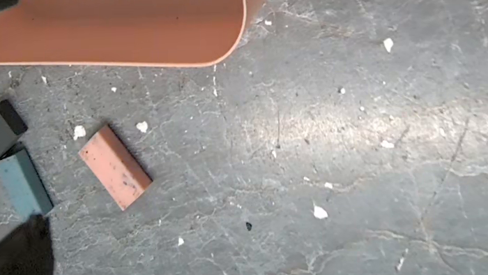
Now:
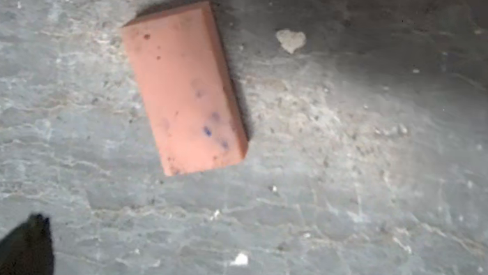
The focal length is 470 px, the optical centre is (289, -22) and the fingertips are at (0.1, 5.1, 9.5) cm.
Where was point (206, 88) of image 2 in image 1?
[115, 164]
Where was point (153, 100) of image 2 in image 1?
[103, 178]
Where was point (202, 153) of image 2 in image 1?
[129, 194]
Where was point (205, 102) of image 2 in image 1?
[118, 171]
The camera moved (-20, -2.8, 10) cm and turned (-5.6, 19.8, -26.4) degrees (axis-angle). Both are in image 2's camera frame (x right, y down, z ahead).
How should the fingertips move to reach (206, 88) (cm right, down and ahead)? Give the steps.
Same point in image 1: (115, 164)
Lens distortion: small
Without the rotation = (115, 164) rotated by (5.6, -19.8, 26.4) degrees = (-169, -6)
Parallax in x = -169 - 206 = -375 px
Pixels from centre = -169 - 289 = -458 px
Depth = (focal length * move right - pixels from centre * move ahead) / parallax = (470 * (-20) - (-458) * 10) / (-375) = (-9400 - (-4580)) / (-375) = -4820 / (-375) = 12.9 cm
Right of the camera ~ -2.3 cm
Down from the camera ~ 2.8 cm
Offset = (right, down, depth) - fingertips = (-2.3, 2.8, 12.9) - (0.1, 5.1, 9.5) = (-2.4, -2.3, 3.4) cm
Is that point where the fingertips would close? no
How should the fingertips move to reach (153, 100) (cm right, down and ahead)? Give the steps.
Same point in image 1: (103, 178)
Lens distortion: small
Without the rotation = (103, 178) rotated by (5.6, -19.8, 26.4) degrees = (-194, 4)
Parallax in x = -194 - 153 = -347 px
Pixels from centre = -194 - 289 = -483 px
Depth = (focal length * move right - pixels from centre * move ahead) / parallax = (470 * (-20) - (-483) * 10) / (-347) = (-9400 - (-4830)) / (-347) = -4570 / (-347) = 13.2 cm
Right of the camera ~ -3.8 cm
Down from the camera ~ 3.2 cm
Offset = (right, down, depth) - fingertips = (-3.8, 3.2, 13.2) - (0.1, 5.1, 9.5) = (-3.9, -1.9, 3.7) cm
Is that point where the fingertips would close? no
